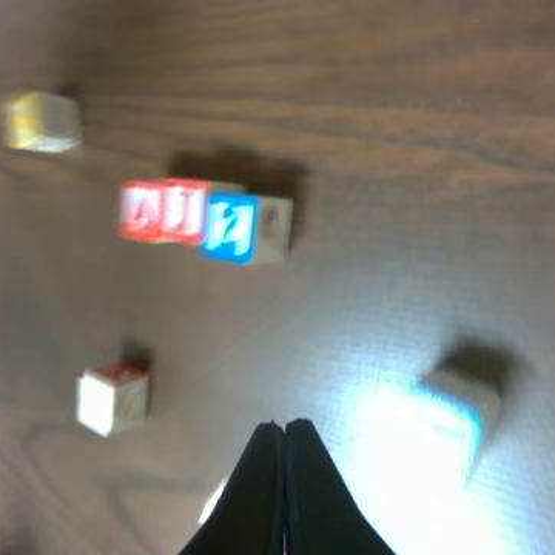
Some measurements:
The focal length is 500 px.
Width-wise, the block at 113,386 comes in at 4.3 cm.
